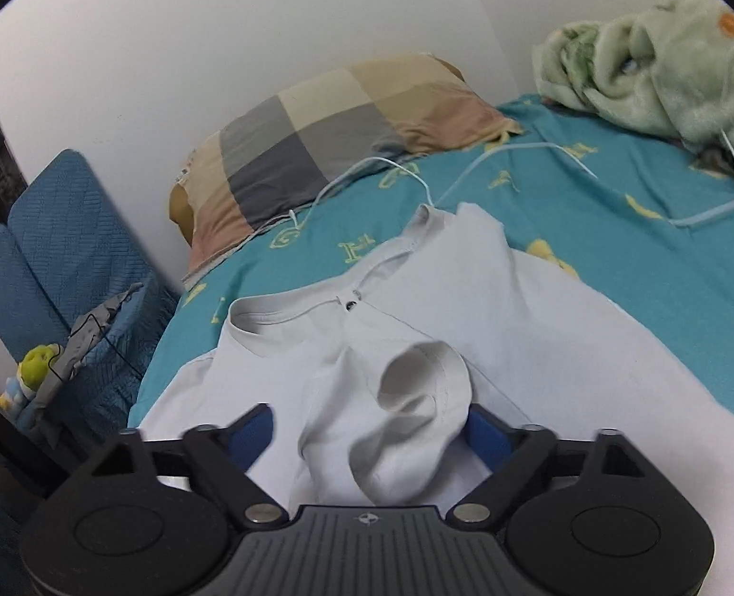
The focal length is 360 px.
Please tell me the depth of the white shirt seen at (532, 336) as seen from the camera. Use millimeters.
172 millimeters
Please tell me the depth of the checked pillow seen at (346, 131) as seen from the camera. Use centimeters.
66.0 centimeters
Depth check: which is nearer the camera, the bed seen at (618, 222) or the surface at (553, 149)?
The bed seen at (618, 222)
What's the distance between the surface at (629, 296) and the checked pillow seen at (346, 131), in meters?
0.618 meters
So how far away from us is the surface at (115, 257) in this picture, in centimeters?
87.2 centimeters
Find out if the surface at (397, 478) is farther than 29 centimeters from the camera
No
